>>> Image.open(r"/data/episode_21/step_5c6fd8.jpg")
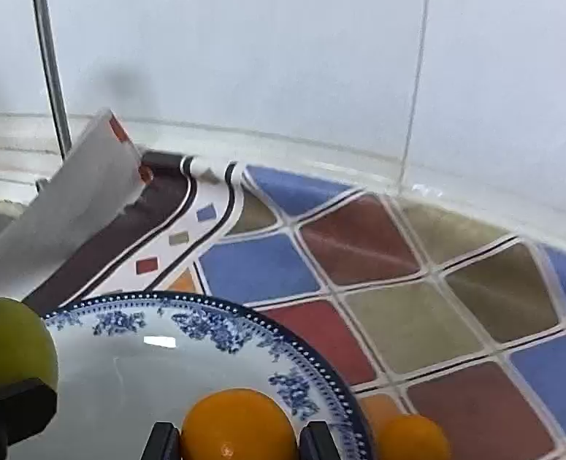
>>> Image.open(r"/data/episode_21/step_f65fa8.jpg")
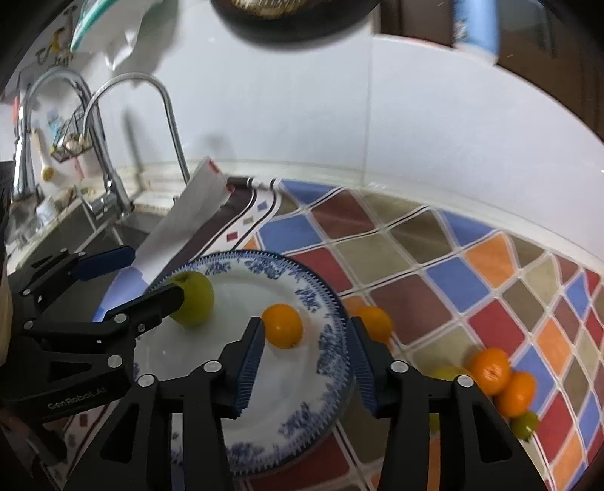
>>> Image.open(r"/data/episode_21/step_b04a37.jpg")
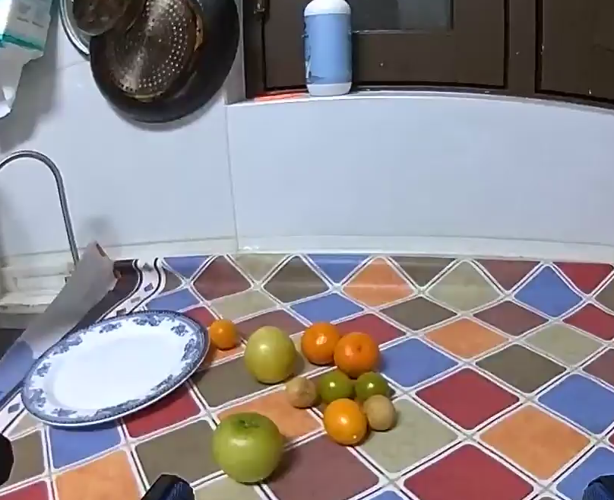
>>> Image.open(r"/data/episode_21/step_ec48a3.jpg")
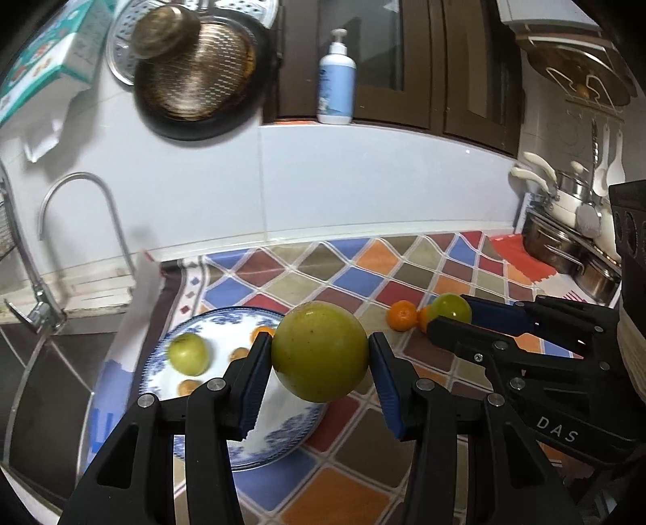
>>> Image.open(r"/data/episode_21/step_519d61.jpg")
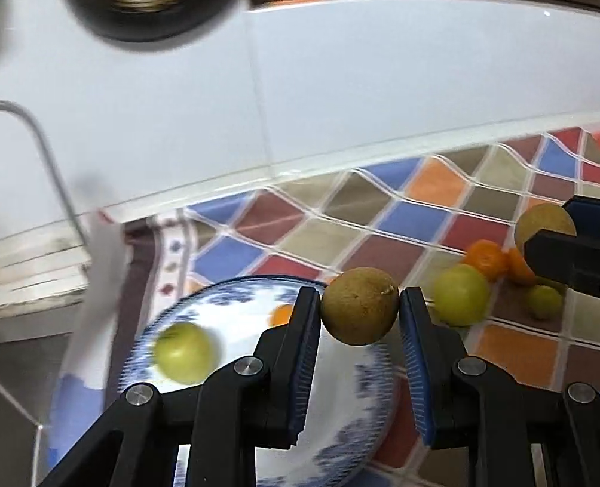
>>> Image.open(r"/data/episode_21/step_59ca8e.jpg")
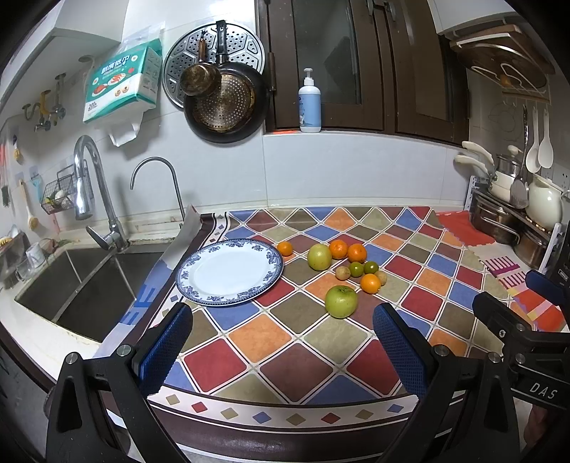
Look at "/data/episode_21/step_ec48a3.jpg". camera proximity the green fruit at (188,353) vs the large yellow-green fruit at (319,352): The large yellow-green fruit.
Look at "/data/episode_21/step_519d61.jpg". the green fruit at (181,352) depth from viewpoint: 25.7 cm.
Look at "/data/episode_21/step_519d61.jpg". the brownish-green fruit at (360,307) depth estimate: 11.5 cm.
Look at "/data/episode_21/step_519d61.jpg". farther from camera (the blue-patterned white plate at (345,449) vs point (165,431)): The blue-patterned white plate at (345,449).
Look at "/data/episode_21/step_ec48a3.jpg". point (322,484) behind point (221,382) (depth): 8.1 cm.
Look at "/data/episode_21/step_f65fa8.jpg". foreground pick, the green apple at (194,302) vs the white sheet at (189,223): The green apple.
